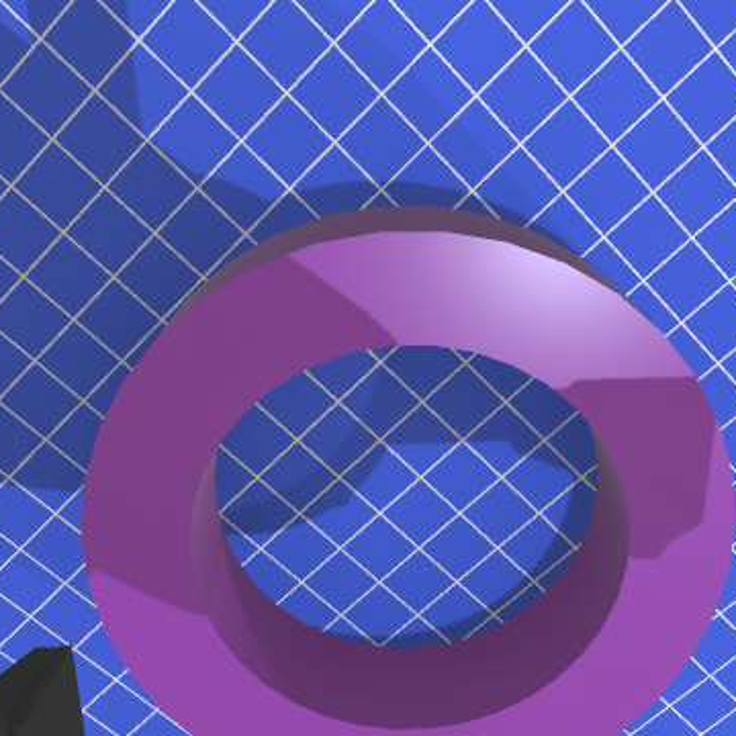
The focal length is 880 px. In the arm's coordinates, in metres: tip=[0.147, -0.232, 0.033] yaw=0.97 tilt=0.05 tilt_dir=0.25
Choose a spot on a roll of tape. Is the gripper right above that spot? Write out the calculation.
Roll of tape: at (373, 299)
Going straight down, the gripper lands at: (405, 489)
Error right in the picture ~ -0.005 m
Error up in the picture ~ 0.046 m
Picture right, in the arm's axes = (cos(yaw), sin(yaw)) = (cos(0.97), sin(0.97)) = (0.565, 0.825)
Picture up, in the arm's axes = (-sin(yaw), cos(yaw)) = (-0.825, 0.565)
Move = error right * picture right + error up * picture up = -0.005 * (0.565, 0.825) + 0.046 * (-0.825, 0.565) = (-0.041, 0.022) m
Goal = tip + move = (0.147, -0.232) + (-0.041, 0.022) = (0.106, -0.210) m
Length of the move = sqrt((-0.041)**2 + 0.022**2) = 0.047 m
Lined up (within 0.02 m)? 0.047 >= 0.02, so no
